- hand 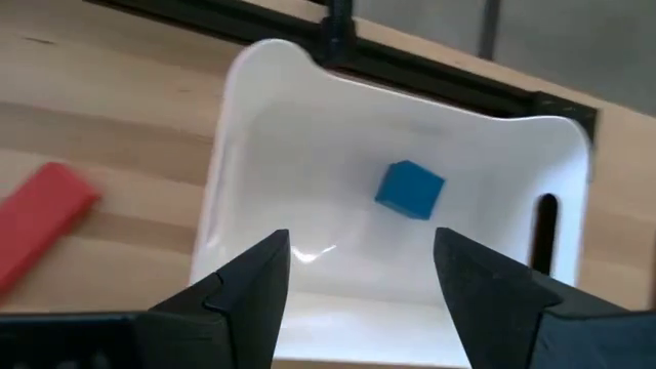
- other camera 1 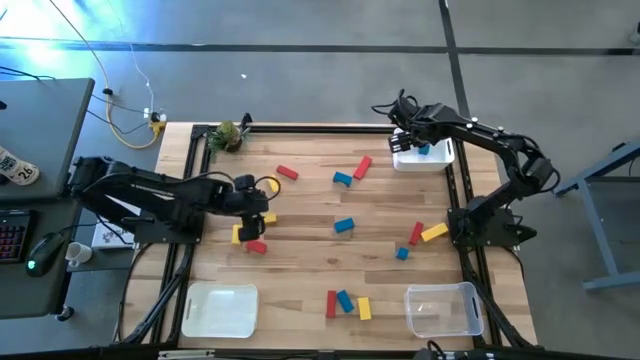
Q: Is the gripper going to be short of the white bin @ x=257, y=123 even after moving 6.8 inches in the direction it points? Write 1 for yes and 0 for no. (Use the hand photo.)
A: 0
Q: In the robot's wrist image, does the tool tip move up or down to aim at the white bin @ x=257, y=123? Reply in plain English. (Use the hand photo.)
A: It's up.
